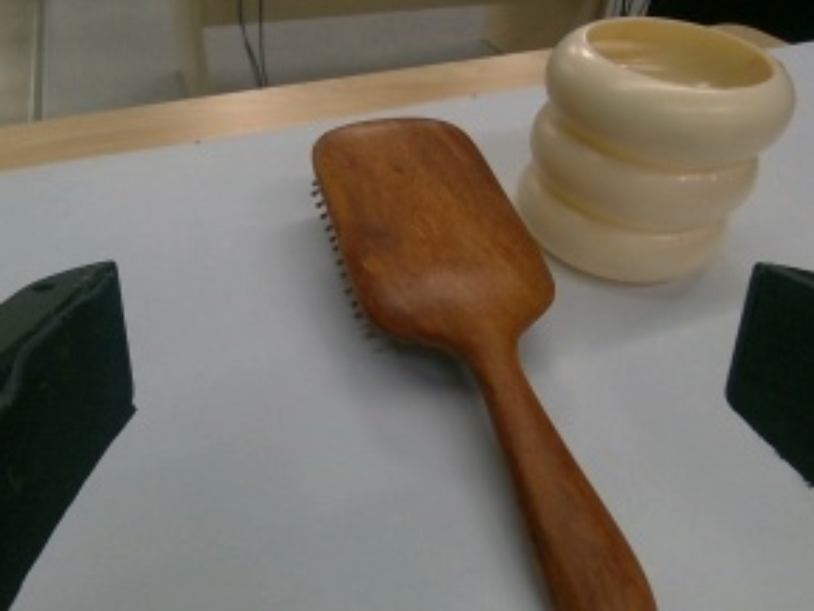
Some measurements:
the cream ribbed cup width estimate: 0.094 m.
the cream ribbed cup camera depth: 0.238 m.
